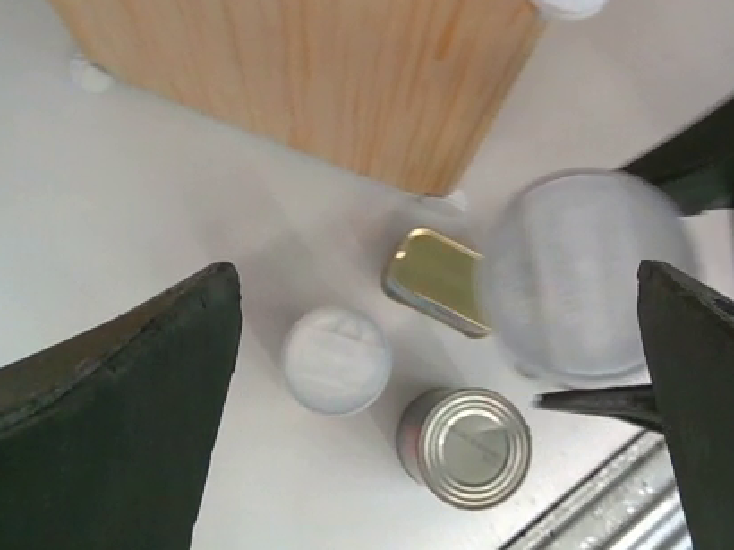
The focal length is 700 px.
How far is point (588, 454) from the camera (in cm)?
54.9
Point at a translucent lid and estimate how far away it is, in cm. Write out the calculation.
Position in the image: (568, 248)
Edges: (530, 374), (630, 176)
Apparent size = √((630 − 530)² + (374 − 176)²) = 222 px
Physical size ≈ 6.8 cm
Depth = focal length × physical size ÷ apparent size = 700 × 6.8 ÷ 222 = 21.4 cm
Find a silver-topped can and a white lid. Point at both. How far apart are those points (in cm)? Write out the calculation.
Silver-topped can: at (464, 438), depth ≈ 43.6 cm
White lid: at (337, 352), depth ≈ 42.0 cm
Difference across the image ≈ 9.6 cm
Depth difference = 43.6 − 42.0 = 1.6 cm
Distance = √(difference across the image² + depth difference²) = √(9.6² + 1.6²) = 9.7 cm
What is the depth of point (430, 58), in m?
0.371
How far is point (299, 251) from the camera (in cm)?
55.3
